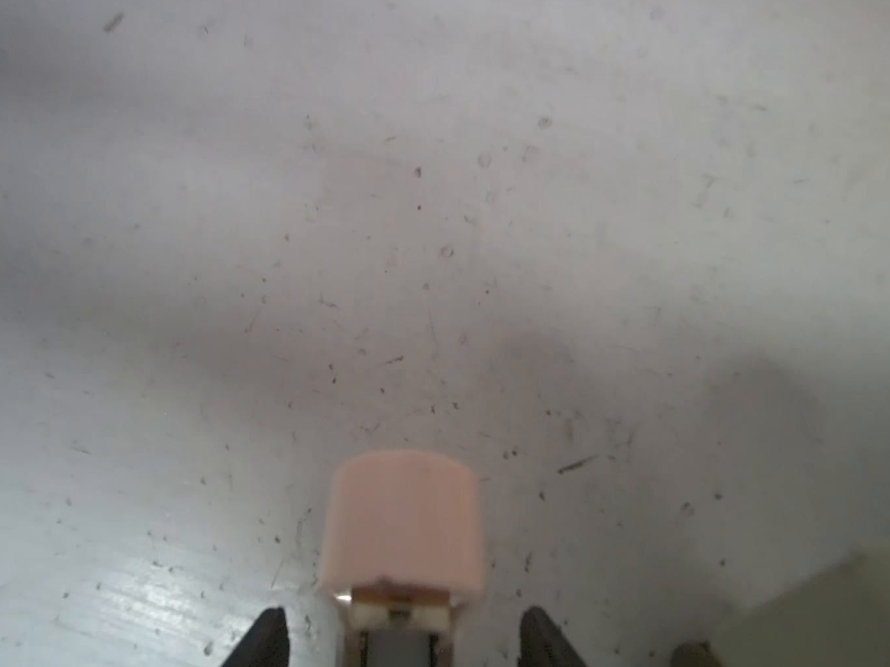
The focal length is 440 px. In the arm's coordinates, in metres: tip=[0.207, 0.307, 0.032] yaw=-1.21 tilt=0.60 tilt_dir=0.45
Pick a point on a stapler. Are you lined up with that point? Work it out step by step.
Stapler: pixel (404, 529)
Going straight down, the gripper lands at: (400, 624)
Error right in the image ≈ 0.004 m
Error up in the image ≈ 0.027 m
Image right, in the arm's axes = (cos(yaw), sin(yaw)) = (cos(-1.21), sin(-1.21)) = (0.353, -0.936)
Image up, in the arm's axes = (-sin(yaw), cos(yaw)) = (0.936, 0.353)
Move = error right × image right + error up × image up = 0.004 × (0.353, -0.936) + 0.027 × (0.936, 0.353) = (0.027, 0.006) m
New position = tip + move = (0.207, 0.307) + (0.027, 0.006) = (0.234, 0.313) m
Distance to move = √(0.027² + 0.006²) = 0.028 m
Lined up (within 0.02 m)? 0.028 ≥ 0.02, so no
